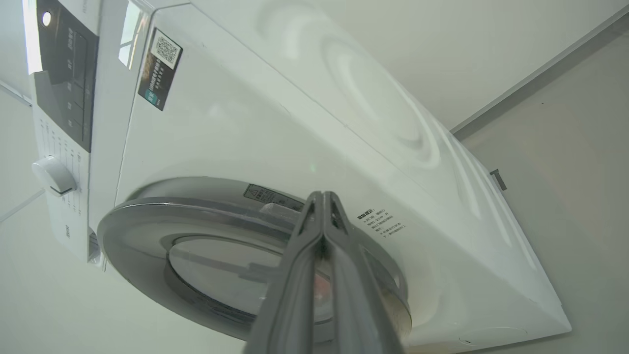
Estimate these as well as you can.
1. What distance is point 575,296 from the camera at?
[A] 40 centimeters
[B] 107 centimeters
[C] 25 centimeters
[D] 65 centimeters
A
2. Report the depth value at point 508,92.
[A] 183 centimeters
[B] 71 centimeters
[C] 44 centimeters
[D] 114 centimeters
B
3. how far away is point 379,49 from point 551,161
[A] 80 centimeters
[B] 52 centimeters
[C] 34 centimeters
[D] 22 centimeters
B
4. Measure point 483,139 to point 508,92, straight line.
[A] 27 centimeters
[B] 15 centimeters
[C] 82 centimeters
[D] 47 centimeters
B
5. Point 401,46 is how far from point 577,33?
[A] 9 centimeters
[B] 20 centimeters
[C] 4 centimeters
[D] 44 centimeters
D
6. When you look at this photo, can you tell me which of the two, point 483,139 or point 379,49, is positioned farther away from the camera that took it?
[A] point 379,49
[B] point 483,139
B
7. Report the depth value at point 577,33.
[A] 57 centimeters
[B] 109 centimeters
A
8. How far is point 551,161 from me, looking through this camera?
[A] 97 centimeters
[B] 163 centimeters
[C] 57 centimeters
C
